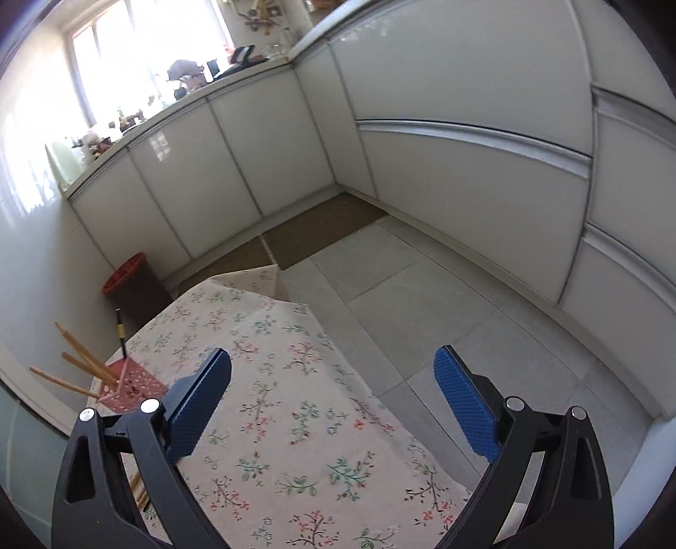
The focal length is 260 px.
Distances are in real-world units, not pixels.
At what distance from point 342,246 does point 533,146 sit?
2.415 ft

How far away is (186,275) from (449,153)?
122.6 centimetres

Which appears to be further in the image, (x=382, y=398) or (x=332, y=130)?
(x=332, y=130)

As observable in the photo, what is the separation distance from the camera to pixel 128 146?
0.729m

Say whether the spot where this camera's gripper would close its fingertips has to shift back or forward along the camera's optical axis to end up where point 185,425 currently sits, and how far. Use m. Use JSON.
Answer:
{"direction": "back", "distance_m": 0.065}

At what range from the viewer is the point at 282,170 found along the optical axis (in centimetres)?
110.3

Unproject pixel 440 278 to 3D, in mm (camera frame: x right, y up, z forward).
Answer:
(301, 1, 689)

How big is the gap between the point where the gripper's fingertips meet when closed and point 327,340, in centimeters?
25.5

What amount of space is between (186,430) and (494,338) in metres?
0.605

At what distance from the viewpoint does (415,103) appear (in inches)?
18.94

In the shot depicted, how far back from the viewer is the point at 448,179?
21.61 inches

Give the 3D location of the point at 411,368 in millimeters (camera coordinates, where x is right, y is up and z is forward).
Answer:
(169, -195, 526)

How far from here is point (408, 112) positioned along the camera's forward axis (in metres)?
0.522

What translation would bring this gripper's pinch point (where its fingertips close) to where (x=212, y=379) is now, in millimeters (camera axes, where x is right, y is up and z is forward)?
(-47, -2, -42)

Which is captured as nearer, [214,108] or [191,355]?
[191,355]

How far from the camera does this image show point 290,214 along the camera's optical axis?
4.109 feet

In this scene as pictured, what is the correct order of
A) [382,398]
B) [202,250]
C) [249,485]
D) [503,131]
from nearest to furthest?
[249,485] < [503,131] < [382,398] < [202,250]

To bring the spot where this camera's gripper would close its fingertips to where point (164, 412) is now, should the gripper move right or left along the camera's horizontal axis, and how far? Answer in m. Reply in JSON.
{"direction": "left", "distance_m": 0.054}

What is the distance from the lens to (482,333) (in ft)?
1.708

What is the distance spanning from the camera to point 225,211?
1091 millimetres

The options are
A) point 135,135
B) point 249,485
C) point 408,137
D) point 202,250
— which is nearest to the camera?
point 249,485

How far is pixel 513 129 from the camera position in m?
0.308

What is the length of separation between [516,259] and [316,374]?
0.483 meters

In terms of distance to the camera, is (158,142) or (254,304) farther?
(158,142)

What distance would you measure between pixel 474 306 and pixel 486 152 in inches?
14.53

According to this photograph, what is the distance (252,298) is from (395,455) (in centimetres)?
34.9

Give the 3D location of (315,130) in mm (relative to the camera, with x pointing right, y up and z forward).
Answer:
(-83, 684, 1058)
